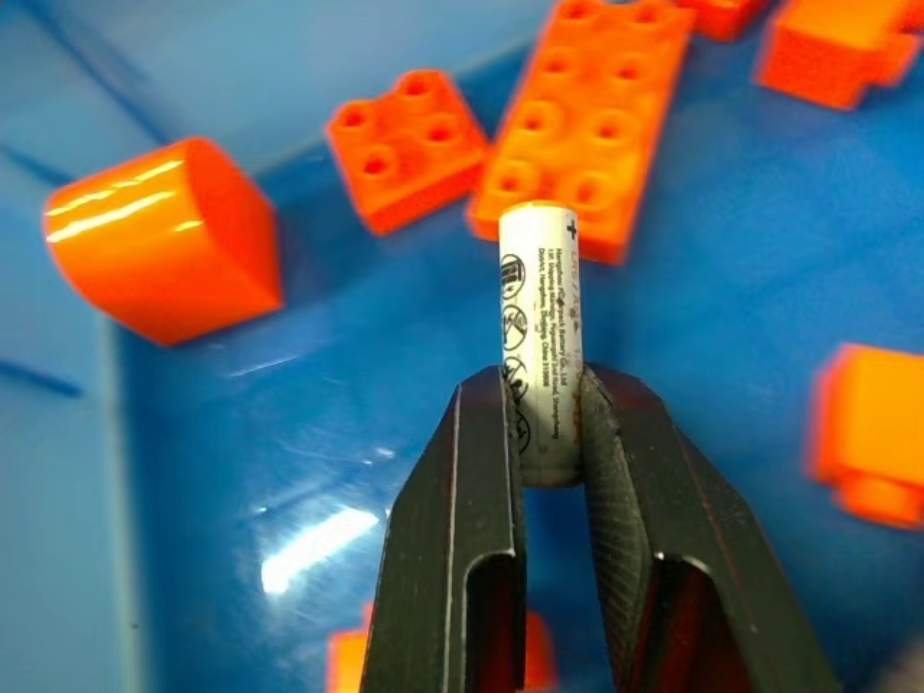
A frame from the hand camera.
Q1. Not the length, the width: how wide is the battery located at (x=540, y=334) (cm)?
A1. 1.3 cm

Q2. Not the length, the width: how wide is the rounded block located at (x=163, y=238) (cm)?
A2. 4.5 cm

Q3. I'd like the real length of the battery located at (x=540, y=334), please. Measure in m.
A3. 0.046 m

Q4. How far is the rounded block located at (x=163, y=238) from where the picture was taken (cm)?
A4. 10.6 cm

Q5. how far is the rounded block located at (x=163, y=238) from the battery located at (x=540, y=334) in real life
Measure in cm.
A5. 7.2 cm

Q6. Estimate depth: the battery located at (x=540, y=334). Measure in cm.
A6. 9.3 cm

